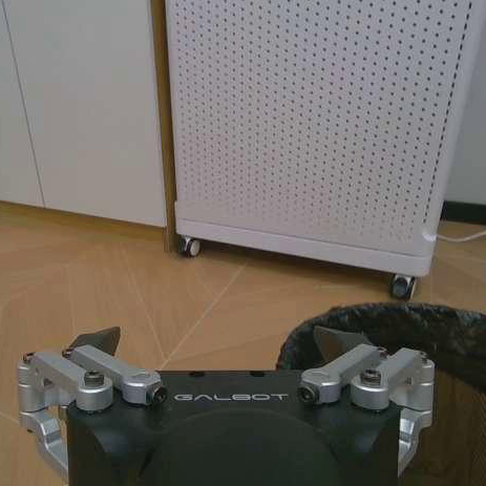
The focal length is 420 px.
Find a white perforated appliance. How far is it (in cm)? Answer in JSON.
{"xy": [319, 91], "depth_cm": 74.9}
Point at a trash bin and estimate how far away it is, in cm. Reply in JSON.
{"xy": [476, 444], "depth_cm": 37.4}
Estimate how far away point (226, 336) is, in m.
0.75
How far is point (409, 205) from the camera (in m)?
0.76
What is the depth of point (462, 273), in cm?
92.1
